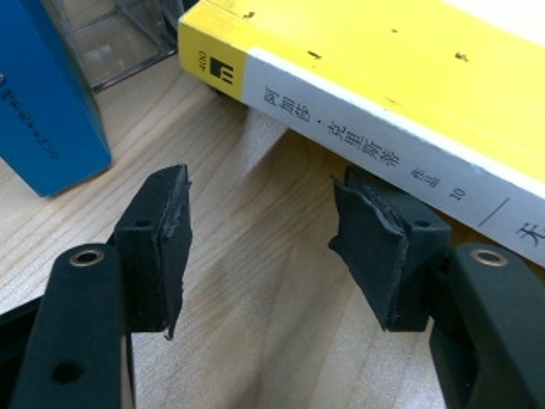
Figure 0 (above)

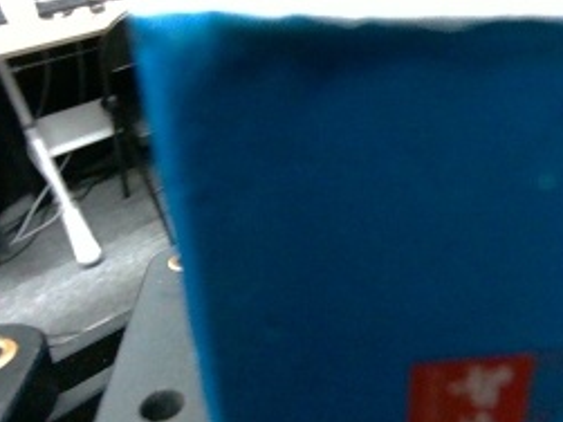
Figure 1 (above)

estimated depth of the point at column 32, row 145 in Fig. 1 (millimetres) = 1765
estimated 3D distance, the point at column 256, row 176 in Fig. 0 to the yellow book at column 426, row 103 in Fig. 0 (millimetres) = 71
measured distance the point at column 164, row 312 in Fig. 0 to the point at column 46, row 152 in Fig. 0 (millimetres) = 71
